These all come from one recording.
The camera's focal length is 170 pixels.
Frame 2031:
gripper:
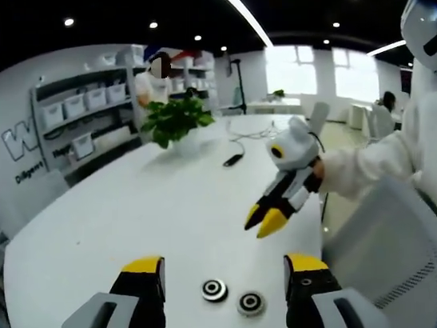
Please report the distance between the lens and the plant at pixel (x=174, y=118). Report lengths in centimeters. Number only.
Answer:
73.5
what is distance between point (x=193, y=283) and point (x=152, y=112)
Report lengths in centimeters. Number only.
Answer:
76.4
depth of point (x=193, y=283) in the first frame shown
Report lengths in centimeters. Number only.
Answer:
23.9
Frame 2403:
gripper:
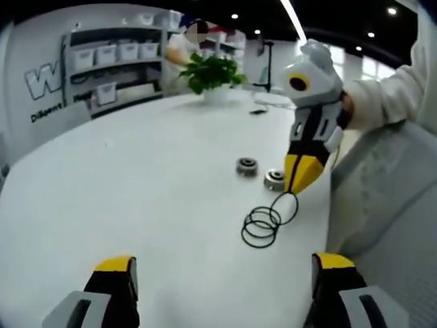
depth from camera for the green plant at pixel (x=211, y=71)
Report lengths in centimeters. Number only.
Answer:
78.5
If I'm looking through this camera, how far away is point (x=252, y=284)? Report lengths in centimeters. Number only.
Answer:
13.4
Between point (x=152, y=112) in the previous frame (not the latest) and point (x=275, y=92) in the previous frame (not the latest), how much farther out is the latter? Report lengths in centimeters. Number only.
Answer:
307.5
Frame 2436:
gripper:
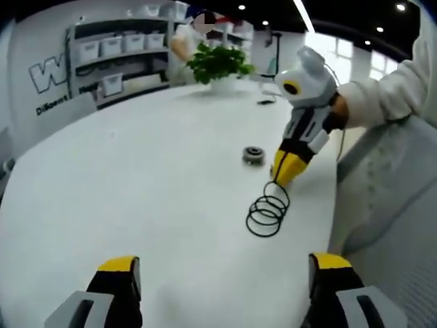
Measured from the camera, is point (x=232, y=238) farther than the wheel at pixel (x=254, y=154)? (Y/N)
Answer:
N.
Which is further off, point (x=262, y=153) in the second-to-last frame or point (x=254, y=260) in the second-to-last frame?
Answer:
point (x=262, y=153) in the second-to-last frame
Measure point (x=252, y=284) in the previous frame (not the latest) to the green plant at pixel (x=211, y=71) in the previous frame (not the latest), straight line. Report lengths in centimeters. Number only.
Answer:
88.4
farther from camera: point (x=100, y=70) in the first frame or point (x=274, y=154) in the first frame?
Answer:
point (x=100, y=70) in the first frame
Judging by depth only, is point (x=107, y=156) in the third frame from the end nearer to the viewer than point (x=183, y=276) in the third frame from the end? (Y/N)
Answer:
N.
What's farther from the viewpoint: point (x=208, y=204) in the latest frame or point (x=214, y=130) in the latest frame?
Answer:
point (x=214, y=130) in the latest frame
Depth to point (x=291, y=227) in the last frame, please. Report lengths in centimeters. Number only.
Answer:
18.8
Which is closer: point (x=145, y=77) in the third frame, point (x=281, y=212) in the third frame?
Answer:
point (x=281, y=212) in the third frame
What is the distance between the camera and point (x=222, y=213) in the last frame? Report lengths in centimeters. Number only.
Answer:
20.9
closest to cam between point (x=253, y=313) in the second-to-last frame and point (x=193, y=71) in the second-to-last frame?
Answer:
point (x=253, y=313) in the second-to-last frame
